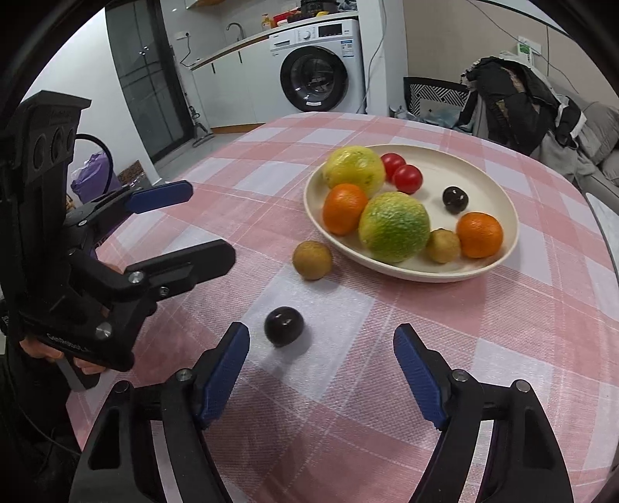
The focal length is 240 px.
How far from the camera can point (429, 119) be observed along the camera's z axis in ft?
4.820

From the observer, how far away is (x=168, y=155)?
1999 millimetres

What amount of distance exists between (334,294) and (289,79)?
171.2cm

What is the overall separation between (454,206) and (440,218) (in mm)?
19

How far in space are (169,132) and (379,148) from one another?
2.716 meters

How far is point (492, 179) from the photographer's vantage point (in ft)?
0.622

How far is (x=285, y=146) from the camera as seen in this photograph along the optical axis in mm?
358

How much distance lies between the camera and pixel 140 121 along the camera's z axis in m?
1.519

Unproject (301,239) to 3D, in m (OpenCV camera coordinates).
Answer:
(-0.016, -0.025, 0.208)

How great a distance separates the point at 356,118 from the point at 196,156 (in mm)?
2178

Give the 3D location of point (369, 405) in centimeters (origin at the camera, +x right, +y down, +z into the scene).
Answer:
(2.8, 7.8, 11.5)

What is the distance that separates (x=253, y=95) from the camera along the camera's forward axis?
1.675 m

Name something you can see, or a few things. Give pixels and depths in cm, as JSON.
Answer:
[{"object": "dark round fruit", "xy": [283, 326], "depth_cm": 13.5}, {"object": "brown round fruit", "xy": [312, 260], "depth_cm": 16.0}, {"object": "cream plate", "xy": [499, 194], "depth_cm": 18.0}]

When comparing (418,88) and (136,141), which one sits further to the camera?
(418,88)

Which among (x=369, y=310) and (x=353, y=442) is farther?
(x=369, y=310)

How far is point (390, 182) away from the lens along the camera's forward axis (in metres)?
0.236

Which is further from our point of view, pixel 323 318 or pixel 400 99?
pixel 400 99

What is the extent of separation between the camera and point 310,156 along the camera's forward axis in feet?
1.046
